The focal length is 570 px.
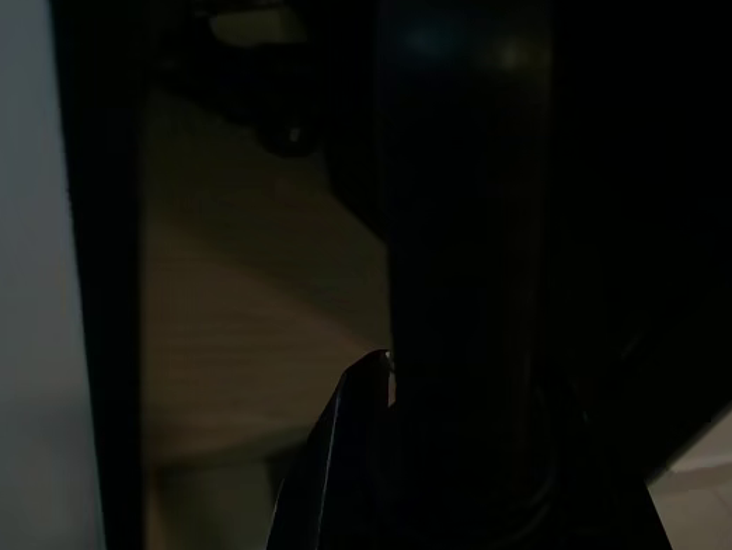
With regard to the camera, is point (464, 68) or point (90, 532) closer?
point (464, 68)

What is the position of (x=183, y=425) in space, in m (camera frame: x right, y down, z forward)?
(-0.250, 0.206, 0.800)

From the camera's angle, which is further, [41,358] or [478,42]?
[41,358]

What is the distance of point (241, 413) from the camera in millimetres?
835

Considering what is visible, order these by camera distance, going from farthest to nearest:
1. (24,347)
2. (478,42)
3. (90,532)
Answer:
(90,532), (24,347), (478,42)

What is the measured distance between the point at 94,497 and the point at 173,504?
0.268m

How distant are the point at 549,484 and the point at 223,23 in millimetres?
1035

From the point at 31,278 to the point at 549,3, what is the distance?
1.281 ft

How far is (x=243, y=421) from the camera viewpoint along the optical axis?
2.744ft

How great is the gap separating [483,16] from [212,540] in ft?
3.064

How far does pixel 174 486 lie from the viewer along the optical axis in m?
0.810

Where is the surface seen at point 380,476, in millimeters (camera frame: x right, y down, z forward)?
(2, 24, 70)

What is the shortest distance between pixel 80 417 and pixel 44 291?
145 millimetres

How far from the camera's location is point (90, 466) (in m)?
0.525

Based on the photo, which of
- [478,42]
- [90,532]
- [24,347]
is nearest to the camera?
[478,42]

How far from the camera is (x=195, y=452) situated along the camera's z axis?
817 mm

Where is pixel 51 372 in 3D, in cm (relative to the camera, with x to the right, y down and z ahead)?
(-23.0, 7.1, 43.2)

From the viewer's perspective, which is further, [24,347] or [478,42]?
[24,347]

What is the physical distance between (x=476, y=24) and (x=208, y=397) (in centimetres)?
82.1

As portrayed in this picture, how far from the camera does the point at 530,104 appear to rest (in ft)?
0.159

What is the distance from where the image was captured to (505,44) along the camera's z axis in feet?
0.153

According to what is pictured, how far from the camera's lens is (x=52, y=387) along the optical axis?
17.44 inches

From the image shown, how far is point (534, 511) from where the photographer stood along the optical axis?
0.213 ft
